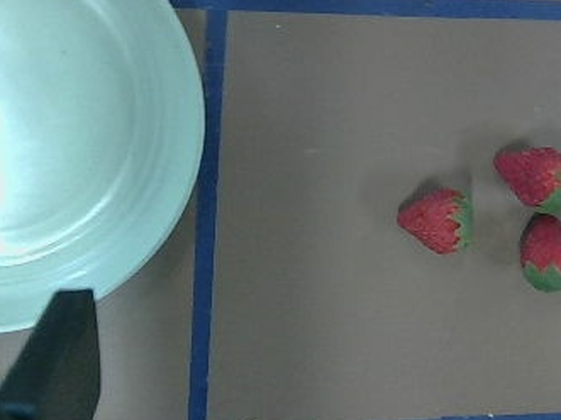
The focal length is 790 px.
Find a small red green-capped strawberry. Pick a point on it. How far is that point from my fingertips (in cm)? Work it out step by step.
Where the fingertips would meet: at (333, 308), depth ≈ 15.9 cm
Small red green-capped strawberry: at (438, 219), depth ≈ 38.4 cm
Forward = object depth - fingertip depth = 38.4 - 15.9 = 22.5 cm
Right of the fingertips ≈ 6.7 cm
Down from the fingertips ≈ 1.2 cm
Total distance = sqrt(forward^2 + right^2 + down^2) = sqrt(22.5^2 + 6.7^2 + 1.2^2) = 23.5 cm
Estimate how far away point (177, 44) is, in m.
0.344
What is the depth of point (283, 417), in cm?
43.3
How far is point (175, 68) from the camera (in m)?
0.350
